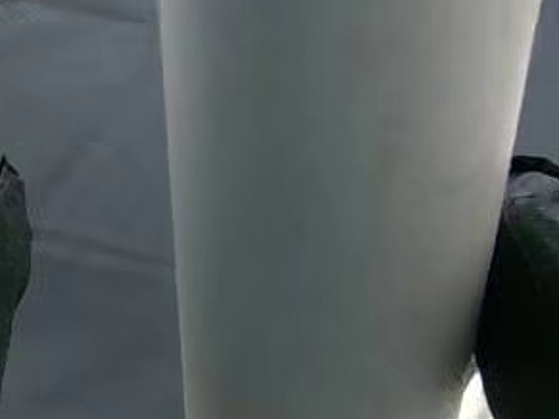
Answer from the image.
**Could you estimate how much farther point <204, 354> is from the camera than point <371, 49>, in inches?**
1.0 inches

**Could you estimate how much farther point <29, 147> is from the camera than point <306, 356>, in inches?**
13.0 inches

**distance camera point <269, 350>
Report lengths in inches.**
3.3 inches

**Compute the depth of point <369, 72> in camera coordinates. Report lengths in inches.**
2.6 inches

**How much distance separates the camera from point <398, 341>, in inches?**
3.2 inches

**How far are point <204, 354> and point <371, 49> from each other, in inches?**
1.6 inches

